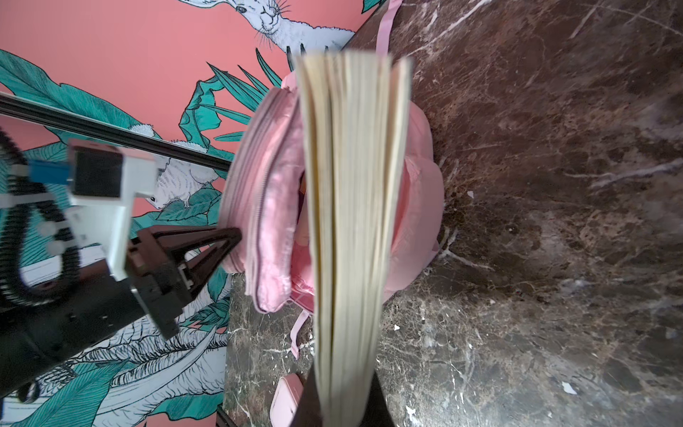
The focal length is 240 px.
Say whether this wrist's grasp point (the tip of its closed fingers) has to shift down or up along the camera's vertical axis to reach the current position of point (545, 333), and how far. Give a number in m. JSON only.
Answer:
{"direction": "down", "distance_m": 0.030}

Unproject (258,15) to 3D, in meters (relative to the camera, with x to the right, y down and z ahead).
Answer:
(-0.145, -0.346, 0.429)

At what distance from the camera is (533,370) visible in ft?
0.612

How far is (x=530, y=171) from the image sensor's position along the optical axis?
0.672ft

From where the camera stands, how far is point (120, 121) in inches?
25.99

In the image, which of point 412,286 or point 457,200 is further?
point 412,286

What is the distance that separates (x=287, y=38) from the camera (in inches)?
18.38

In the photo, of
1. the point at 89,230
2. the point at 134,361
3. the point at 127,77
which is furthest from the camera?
the point at 134,361

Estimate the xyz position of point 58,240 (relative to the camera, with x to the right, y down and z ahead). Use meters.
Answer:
(-0.200, 0.012, 0.170)

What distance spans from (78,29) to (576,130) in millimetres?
759

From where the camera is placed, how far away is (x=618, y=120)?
170 millimetres

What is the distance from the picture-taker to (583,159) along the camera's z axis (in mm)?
180

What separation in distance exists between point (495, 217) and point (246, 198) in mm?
247

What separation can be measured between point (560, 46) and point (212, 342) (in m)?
0.932

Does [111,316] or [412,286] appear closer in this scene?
[111,316]

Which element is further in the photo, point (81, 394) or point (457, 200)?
point (81, 394)

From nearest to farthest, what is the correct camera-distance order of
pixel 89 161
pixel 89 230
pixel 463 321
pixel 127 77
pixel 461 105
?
1. pixel 89 161
2. pixel 89 230
3. pixel 463 321
4. pixel 461 105
5. pixel 127 77

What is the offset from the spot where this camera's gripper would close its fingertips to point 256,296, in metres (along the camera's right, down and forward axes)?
(-0.082, 0.021, 0.148)

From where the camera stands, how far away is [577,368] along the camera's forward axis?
0.555ft

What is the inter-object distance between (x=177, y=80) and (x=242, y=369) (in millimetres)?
675

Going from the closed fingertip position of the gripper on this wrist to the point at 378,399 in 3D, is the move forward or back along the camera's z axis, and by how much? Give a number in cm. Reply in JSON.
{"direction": "back", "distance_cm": 2.9}

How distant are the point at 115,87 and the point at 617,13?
83.7 cm

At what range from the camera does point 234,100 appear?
60.6cm

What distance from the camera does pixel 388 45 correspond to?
0.356m

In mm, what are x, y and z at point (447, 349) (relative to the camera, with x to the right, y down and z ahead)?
(108, 120, 238)

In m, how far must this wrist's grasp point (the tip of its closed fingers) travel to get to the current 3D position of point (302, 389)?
0.376

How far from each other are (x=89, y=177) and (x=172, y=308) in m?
0.108
